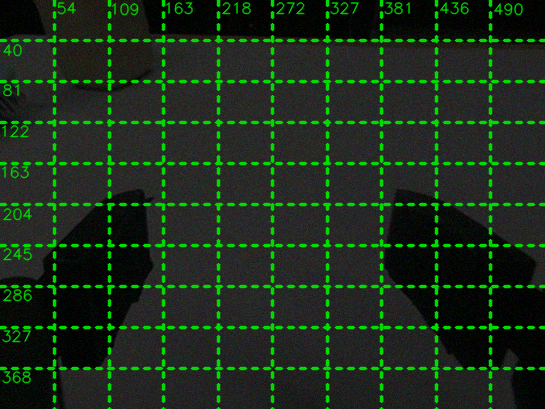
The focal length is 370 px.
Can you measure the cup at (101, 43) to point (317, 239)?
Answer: 11.2 inches
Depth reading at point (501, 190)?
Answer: 8.3 inches
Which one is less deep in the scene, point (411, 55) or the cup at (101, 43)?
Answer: the cup at (101, 43)
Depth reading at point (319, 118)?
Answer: 11.3 inches
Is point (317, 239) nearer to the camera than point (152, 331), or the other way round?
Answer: point (152, 331)
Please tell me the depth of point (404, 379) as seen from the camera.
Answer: 5.2 inches
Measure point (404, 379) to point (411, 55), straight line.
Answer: 13.4 inches
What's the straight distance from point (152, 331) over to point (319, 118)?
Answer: 7.9 inches
